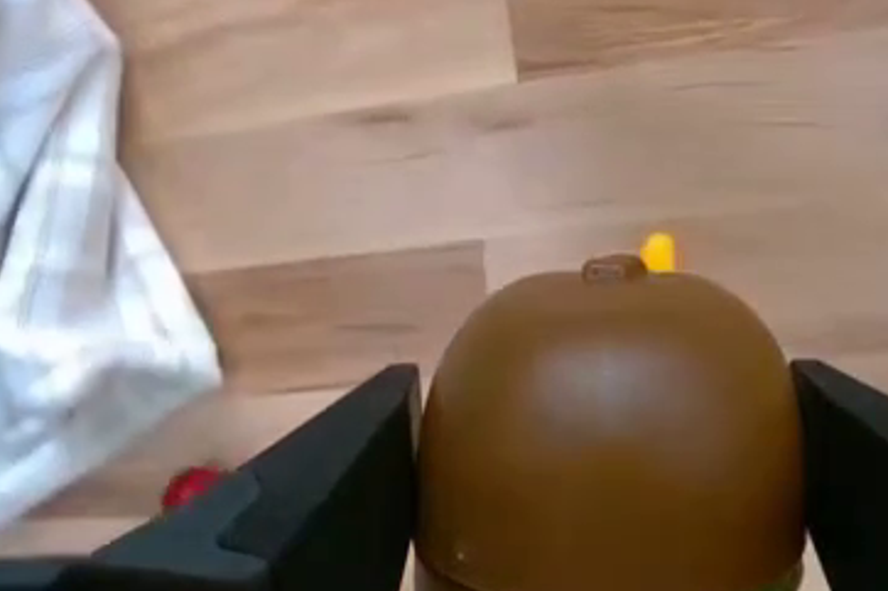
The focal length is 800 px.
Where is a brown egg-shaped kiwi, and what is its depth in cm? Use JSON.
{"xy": [612, 430], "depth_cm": 8.3}
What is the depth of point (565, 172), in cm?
23.3
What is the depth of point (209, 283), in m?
0.264
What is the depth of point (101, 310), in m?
0.247
